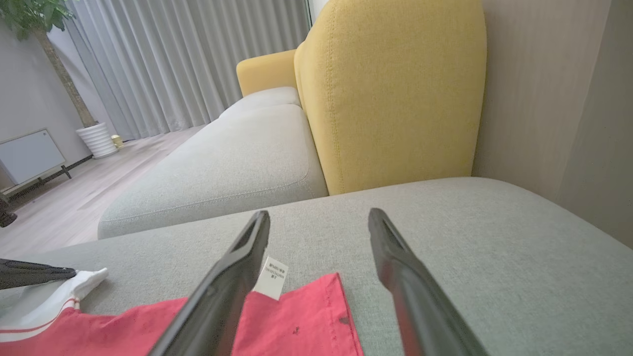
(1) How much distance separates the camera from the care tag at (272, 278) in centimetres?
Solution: around 21.2cm
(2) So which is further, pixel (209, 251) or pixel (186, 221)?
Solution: pixel (186, 221)
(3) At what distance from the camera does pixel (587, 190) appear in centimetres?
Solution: around 35.2cm
